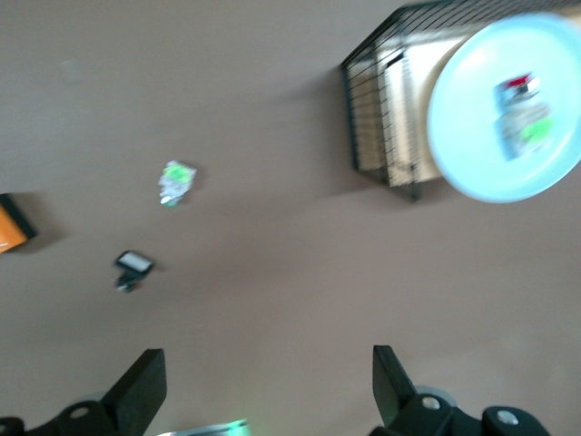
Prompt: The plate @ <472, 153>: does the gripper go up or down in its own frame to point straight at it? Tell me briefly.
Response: Go up.

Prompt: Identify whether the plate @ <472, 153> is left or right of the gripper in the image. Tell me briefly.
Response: That's right.

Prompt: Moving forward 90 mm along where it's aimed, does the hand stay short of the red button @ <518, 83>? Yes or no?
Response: Yes

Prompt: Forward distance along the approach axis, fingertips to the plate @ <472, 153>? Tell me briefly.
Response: It's 224 mm.

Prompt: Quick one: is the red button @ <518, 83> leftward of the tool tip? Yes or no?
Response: No

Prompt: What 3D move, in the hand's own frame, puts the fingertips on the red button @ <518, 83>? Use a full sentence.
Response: The gripper should go 238 mm right, 185 mm up and 205 mm forward.

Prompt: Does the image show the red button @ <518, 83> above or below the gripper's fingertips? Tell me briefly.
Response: In the image, the red button @ <518, 83> is above the gripper's fingertips.

